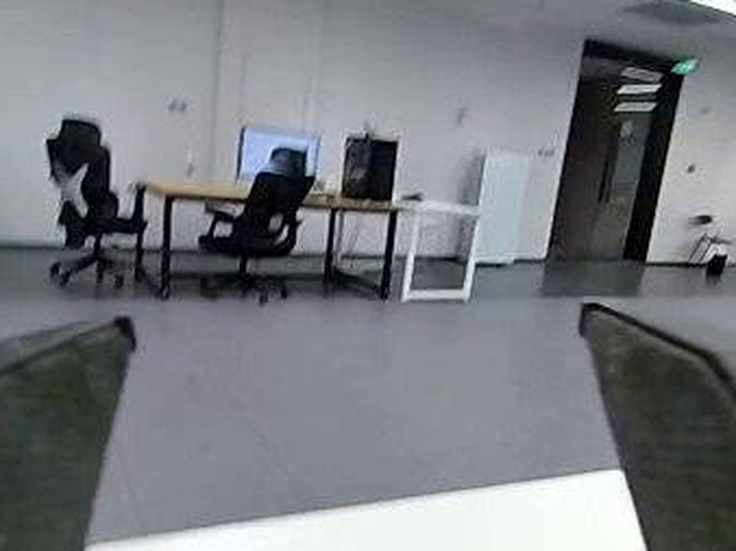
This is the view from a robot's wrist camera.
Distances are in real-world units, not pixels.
Operator: How far do you reckon the spot at [38, 460] is from the spot at [687, 327]? A rough figure will do. Don't use digits.
Robot: Three inches.
Operator: Say the depth of the spot at [38, 460]. A rough figure will do. Don't use digits.
Robot: Three inches.
Operator: What distance separates the spot at [687, 327] from the camera? A rough figure will do. Don't use digits.
Robot: Three inches.
